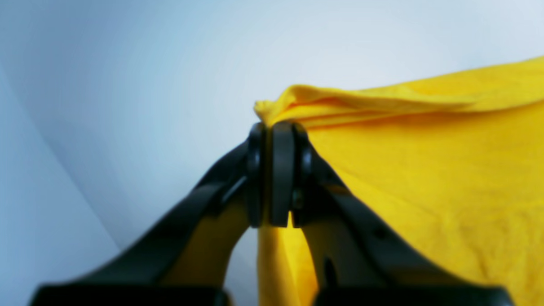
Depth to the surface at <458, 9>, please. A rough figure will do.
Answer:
0.24 m
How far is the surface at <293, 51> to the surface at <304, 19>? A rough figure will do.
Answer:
0.03 m
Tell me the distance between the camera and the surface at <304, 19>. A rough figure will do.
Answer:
0.24 m
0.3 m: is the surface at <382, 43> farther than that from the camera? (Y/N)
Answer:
N
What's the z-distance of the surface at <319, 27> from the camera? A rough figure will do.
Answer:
0.24 m
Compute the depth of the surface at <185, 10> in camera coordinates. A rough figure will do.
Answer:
0.24 m
